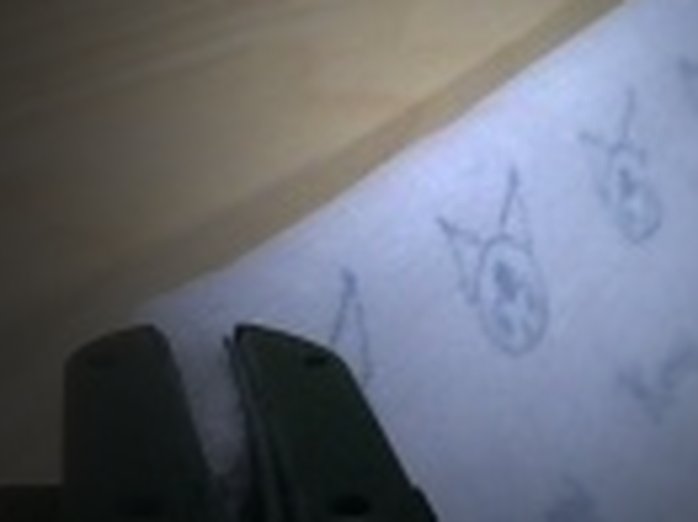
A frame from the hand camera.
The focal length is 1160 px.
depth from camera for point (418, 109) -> 9.3 in, roughly.
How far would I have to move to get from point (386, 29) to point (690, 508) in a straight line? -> Roughly 4.4 in in a straight line.
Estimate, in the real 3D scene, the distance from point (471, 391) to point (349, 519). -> Straight line: 4.1 in.
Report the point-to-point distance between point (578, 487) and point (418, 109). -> Roughly 3.4 in in a straight line.
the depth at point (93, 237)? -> Around 6.7 in.
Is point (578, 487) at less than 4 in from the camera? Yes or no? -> no
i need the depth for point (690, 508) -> It's 7.6 in away.
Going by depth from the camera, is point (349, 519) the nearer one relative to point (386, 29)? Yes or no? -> yes
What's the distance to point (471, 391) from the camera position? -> 7.2 in.
